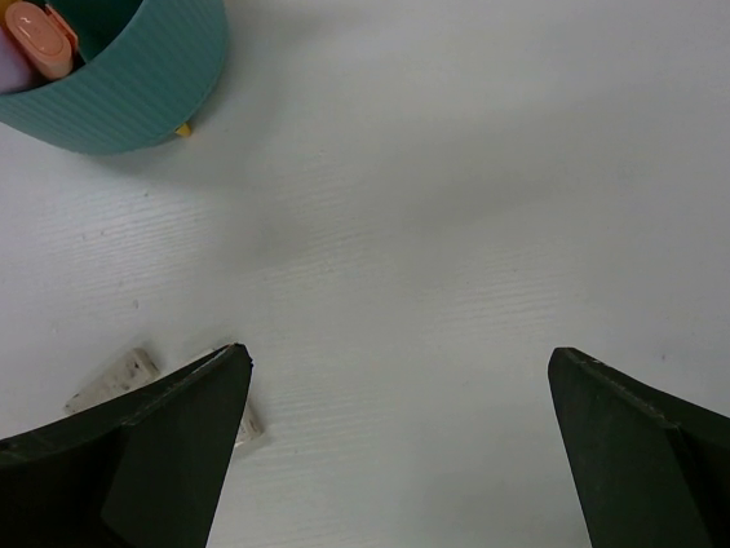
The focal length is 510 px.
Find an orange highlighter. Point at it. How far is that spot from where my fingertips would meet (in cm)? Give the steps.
Where the fingertips would meet: pixel (396, 357), depth ~ 14.9 cm
Orange highlighter: pixel (45, 39), depth ~ 19.9 cm
Forward = object depth - fingertip depth = 19.9 - 14.9 = 5.0 cm
Right of the fingertips ~ -13.8 cm
Down from the fingertips ~ -11.8 cm
Total distance = sqrt(forward**2 + right**2 + down**2) = sqrt(5.0**2 + (-13.8)**2 + (-11.8)**2) = 18.8 cm
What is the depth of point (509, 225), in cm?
29.2
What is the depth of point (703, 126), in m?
0.290
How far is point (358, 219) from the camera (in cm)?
29.9
